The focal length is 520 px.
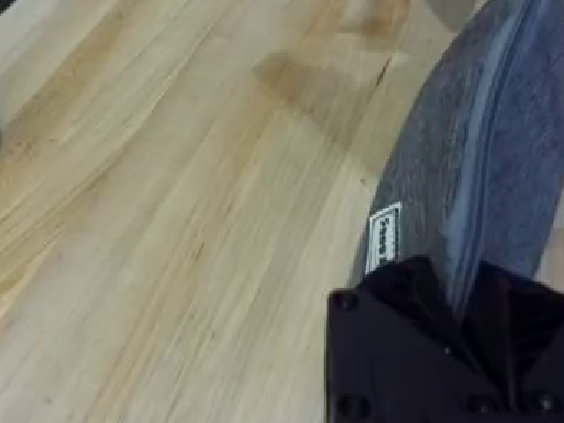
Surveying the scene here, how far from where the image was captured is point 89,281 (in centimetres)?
28.9

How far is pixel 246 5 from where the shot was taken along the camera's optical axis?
0.42 metres

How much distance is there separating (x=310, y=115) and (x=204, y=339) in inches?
6.26

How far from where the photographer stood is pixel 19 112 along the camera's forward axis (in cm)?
37.5

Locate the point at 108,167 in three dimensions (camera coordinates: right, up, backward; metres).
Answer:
(-0.108, 0.027, -0.336)

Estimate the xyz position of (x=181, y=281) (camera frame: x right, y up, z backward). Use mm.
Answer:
(-53, -38, -282)

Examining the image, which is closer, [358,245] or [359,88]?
[358,245]

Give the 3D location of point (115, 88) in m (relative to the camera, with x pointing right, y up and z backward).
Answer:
(-0.116, 0.086, -0.378)

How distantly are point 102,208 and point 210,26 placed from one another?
0.17 meters

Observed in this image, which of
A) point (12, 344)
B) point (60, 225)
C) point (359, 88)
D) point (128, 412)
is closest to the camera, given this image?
point (128, 412)

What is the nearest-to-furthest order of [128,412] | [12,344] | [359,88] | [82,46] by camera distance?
[128,412]
[12,344]
[359,88]
[82,46]

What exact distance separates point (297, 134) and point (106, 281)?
0.14 meters

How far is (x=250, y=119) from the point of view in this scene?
0.34 metres

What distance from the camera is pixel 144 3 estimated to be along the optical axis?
432mm

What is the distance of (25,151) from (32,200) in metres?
0.04

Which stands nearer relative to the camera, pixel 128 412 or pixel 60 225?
pixel 128 412

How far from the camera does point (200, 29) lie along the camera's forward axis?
40.4cm

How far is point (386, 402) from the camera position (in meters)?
0.10

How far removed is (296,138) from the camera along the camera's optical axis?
0.33 metres

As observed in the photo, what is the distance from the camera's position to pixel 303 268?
0.909ft

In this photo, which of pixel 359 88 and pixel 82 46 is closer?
pixel 359 88

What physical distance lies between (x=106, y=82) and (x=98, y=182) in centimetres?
9.1
